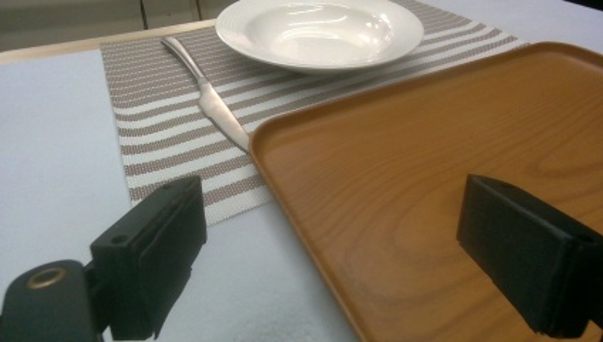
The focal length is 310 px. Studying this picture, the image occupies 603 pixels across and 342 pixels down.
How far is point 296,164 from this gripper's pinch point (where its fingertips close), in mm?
99

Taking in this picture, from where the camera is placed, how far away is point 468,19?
0.423 meters

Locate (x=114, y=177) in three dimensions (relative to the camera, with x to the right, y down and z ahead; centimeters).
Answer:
(-12.2, 0.5, 20.1)

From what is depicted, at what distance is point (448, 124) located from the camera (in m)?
0.246

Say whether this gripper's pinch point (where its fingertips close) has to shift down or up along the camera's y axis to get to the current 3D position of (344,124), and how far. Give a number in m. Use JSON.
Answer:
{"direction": "up", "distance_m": 0.042}

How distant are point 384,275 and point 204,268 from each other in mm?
93

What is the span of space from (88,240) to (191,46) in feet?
0.831

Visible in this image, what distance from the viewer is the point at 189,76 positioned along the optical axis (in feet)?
0.986

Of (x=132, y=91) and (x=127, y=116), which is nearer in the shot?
(x=127, y=116)

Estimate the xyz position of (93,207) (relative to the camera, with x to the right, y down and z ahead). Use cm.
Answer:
(-12.6, 2.2, 18.5)

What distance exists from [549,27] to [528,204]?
0.483 metres

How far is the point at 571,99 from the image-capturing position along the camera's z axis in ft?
0.914

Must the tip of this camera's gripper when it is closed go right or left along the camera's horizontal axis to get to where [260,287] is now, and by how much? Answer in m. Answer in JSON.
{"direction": "left", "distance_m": 0.030}

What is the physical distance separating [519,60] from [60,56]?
1.607 feet

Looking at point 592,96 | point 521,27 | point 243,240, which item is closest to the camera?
point 243,240

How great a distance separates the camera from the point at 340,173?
0.205 meters

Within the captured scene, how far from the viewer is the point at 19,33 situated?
107.2 cm

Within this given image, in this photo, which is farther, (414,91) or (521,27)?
(521,27)

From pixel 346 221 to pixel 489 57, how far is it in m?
0.257

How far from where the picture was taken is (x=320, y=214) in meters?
0.182

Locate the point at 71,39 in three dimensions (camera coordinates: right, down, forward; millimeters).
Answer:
(-858, -493, 1147)

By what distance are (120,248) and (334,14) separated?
1.254ft

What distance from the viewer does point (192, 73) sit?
0.304m

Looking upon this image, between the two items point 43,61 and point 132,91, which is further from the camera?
point 43,61

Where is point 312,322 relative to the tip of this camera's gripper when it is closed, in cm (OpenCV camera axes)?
(-0.5, 6.5, 3.1)

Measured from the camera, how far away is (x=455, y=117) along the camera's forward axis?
25.2 centimetres

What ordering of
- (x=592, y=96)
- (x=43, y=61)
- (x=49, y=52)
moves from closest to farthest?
(x=592, y=96)
(x=43, y=61)
(x=49, y=52)
